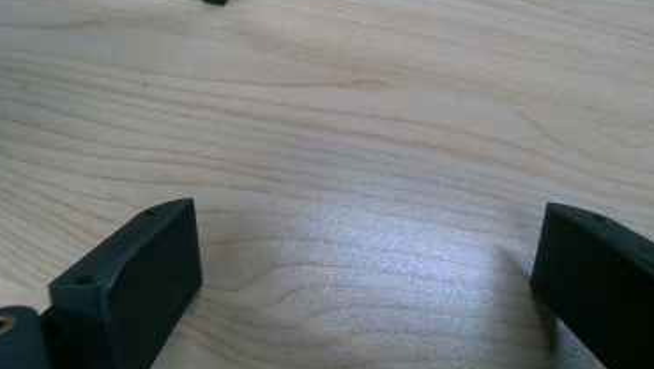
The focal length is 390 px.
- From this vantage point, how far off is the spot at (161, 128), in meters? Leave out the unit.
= 0.068
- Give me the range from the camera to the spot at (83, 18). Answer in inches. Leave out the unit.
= 3.2
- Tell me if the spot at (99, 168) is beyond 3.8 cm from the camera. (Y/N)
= Y
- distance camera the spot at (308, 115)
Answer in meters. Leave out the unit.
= 0.069
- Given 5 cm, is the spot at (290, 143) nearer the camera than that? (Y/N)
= N
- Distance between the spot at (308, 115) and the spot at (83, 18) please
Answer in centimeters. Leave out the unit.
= 5.5
